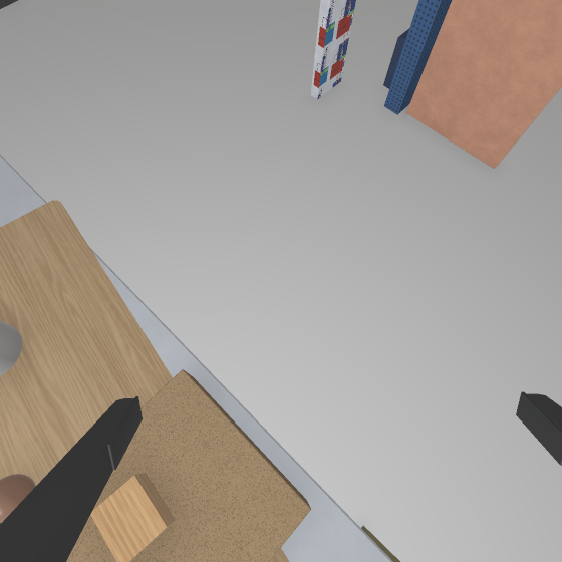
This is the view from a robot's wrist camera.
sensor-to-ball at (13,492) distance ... 36.1 centimetres
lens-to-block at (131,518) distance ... 31.2 centimetres
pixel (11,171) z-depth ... 56.2 centimetres
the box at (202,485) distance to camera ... 34.8 centimetres
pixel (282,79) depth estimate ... 181.6 centimetres
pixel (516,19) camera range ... 119.7 centimetres
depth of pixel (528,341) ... 131.2 centimetres
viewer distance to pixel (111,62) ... 184.5 centimetres
